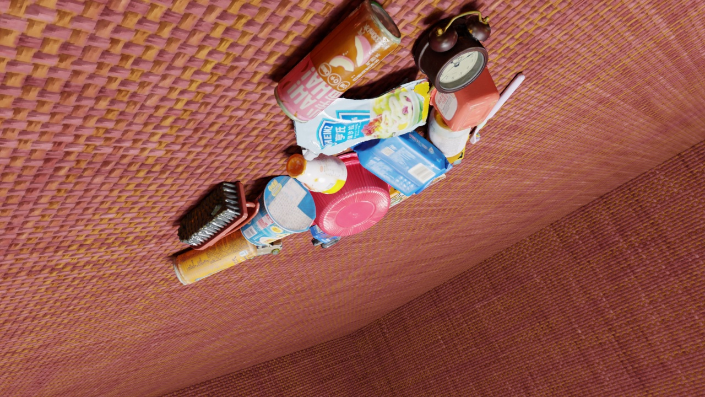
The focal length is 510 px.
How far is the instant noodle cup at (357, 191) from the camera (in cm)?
89.8
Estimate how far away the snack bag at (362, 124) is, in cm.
69.8
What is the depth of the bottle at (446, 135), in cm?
86.4
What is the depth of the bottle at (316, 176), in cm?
77.4
